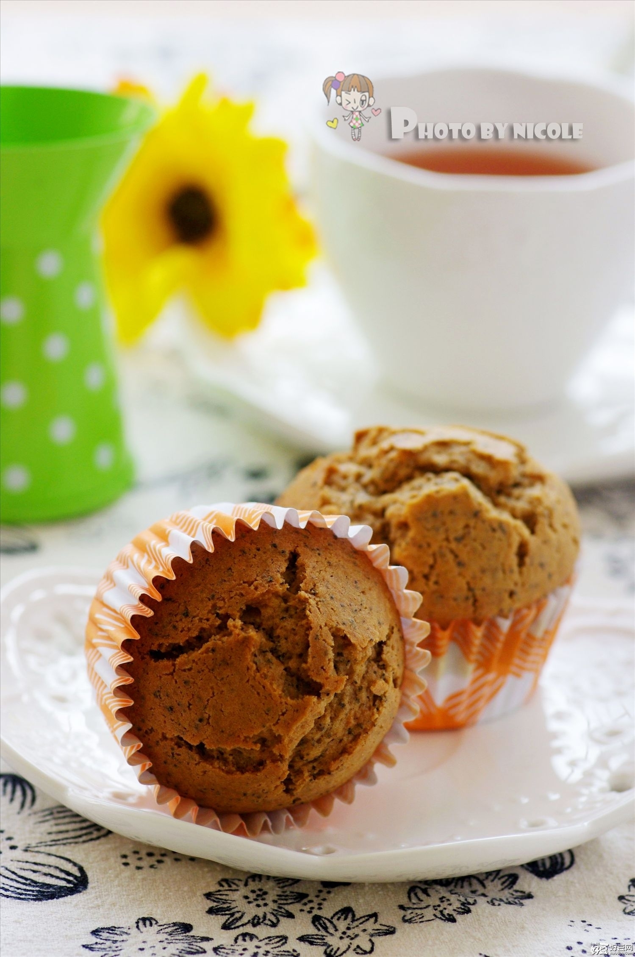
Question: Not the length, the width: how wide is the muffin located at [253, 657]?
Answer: roughly 64 millimetres

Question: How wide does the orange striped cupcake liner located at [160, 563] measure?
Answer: Around 69 millimetres across.

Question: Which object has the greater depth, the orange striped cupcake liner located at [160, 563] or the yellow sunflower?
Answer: Looks like the yellow sunflower.

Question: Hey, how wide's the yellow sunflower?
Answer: 85 millimetres wide.

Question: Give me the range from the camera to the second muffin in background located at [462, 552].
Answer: That's 348 millimetres.

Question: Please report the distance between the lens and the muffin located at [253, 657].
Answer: Close to 312 millimetres.

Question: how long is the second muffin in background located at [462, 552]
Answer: Looks like 66 millimetres.

